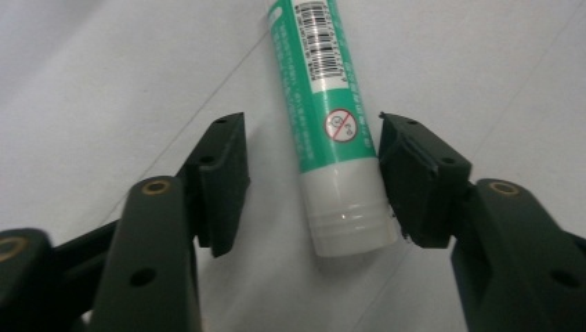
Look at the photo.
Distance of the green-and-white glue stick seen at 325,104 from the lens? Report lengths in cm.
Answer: 8.9 centimeters
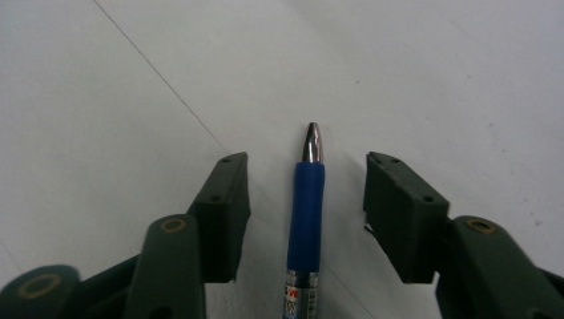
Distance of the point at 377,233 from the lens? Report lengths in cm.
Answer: 8.7 centimeters
